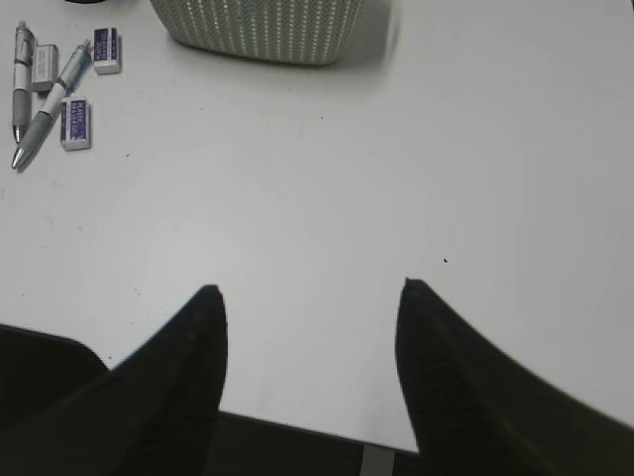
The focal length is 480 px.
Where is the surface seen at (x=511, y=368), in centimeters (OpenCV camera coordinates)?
(3.2, 2.5, 8.2)

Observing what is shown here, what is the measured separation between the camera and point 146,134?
408 millimetres

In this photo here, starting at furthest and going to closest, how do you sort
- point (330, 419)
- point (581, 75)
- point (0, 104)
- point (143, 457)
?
point (581, 75) → point (0, 104) → point (330, 419) → point (143, 457)

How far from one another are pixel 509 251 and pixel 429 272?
0.220ft

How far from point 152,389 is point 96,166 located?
14.03 inches

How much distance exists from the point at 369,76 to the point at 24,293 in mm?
331

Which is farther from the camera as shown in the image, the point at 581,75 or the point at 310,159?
the point at 581,75

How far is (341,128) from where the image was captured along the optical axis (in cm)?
42.4

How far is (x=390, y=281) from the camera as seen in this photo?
35.8cm

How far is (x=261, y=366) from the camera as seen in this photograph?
0.323 metres

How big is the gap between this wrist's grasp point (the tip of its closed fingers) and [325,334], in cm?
22.1

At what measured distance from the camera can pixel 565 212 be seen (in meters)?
0.396

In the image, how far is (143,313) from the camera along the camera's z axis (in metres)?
0.335

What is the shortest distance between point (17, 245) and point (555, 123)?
45.1 centimetres

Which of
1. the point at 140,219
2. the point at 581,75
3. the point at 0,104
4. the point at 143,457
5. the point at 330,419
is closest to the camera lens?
the point at 143,457

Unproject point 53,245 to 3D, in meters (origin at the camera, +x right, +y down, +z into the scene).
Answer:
(-0.192, 0.018, 0.355)

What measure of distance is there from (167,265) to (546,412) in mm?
318

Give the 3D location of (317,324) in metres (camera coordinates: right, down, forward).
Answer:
(-0.001, 0.073, 0.339)

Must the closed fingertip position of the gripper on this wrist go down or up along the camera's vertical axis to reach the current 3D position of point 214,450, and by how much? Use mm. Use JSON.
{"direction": "down", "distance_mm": 114}

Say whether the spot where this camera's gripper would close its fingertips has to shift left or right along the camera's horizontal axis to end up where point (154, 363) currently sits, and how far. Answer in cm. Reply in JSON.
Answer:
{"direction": "left", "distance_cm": 2.7}

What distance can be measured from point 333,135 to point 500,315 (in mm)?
197

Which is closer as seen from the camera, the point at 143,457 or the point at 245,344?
the point at 143,457

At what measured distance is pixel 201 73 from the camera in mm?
445

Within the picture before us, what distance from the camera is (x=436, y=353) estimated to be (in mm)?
91

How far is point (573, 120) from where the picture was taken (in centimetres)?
44.4

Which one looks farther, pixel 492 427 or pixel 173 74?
pixel 173 74

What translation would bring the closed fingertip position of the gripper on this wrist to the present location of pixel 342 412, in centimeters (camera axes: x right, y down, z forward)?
(1.6, 9.7, 19.2)
